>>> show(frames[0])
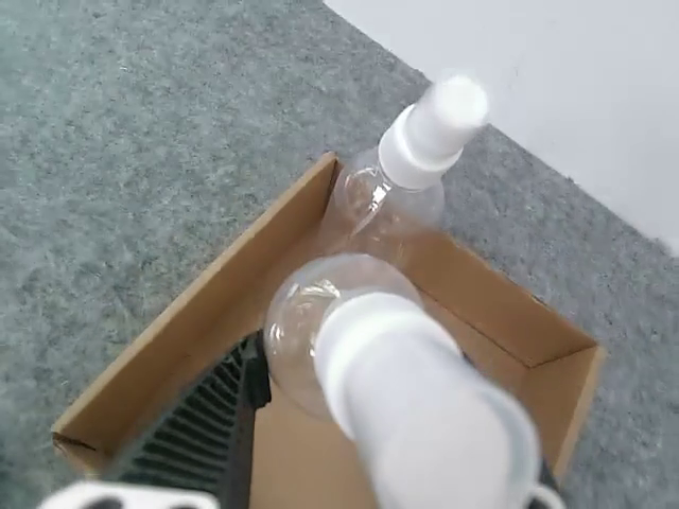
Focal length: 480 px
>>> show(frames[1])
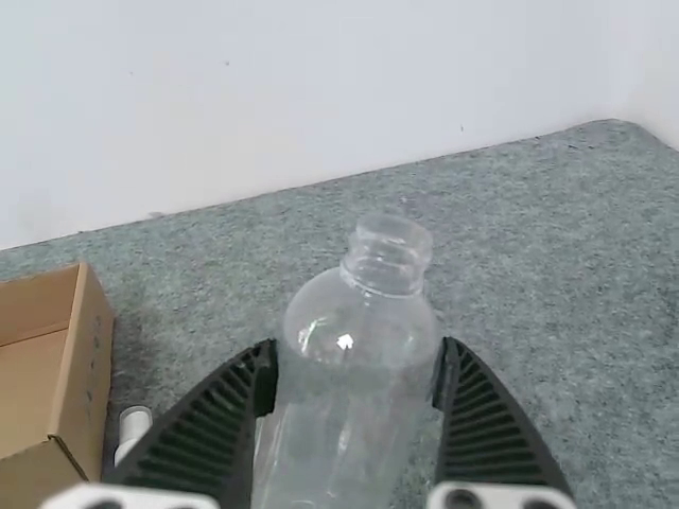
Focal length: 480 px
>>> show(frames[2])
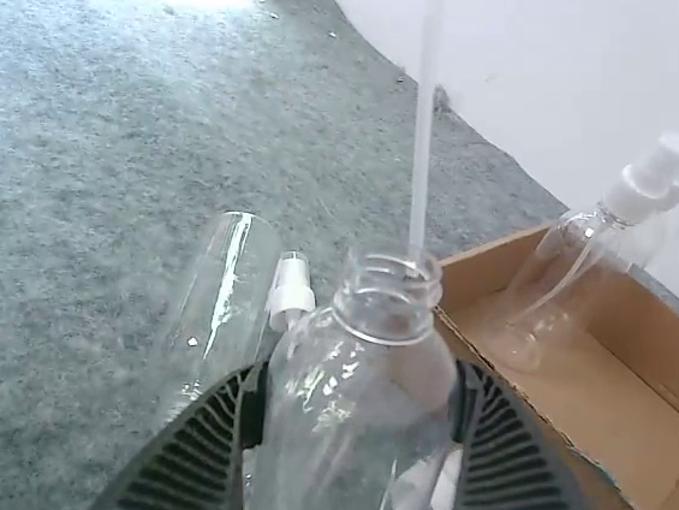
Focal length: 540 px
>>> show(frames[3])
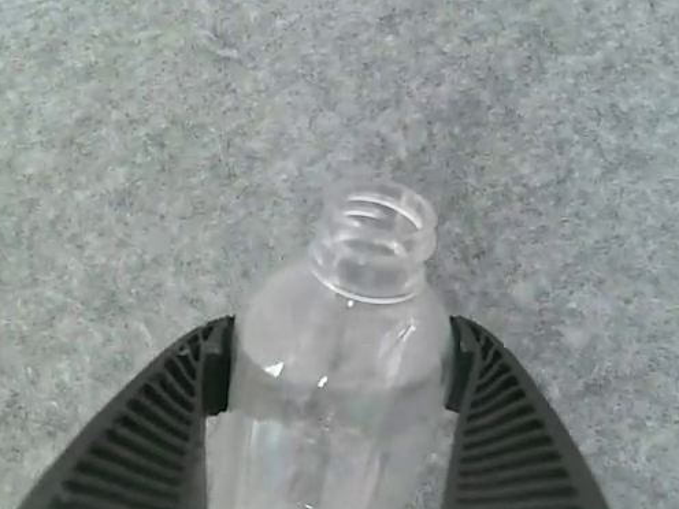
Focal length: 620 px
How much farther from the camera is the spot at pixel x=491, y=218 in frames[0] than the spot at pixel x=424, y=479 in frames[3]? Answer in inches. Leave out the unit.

3.9

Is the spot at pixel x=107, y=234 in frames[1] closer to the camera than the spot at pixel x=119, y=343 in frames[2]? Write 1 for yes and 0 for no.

0

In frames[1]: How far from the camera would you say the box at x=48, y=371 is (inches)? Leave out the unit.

12.9

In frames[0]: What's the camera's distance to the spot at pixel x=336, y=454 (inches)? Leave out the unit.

9.0

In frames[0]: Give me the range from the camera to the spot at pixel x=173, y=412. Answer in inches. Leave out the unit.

3.7

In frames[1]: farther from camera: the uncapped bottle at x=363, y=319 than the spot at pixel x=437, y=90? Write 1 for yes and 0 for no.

0

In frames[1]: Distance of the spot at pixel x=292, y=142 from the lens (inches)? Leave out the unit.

18.5

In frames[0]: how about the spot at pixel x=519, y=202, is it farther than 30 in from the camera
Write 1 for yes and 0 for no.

0

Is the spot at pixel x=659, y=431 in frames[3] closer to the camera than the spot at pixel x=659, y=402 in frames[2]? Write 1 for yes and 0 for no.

1

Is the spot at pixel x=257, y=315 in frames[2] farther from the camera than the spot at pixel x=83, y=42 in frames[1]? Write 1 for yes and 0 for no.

0

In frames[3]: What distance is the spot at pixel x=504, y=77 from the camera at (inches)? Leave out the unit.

11.0

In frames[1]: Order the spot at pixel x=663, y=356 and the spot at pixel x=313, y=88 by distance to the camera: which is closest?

spot at pixel x=663, y=356

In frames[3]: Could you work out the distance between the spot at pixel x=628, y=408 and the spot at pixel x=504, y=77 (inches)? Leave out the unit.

5.9

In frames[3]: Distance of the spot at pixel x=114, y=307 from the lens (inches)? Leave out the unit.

10.6

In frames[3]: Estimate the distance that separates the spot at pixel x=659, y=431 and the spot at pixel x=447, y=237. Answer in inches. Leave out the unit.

4.1

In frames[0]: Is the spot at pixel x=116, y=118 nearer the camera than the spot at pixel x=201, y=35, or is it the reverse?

spot at pixel x=116, y=118

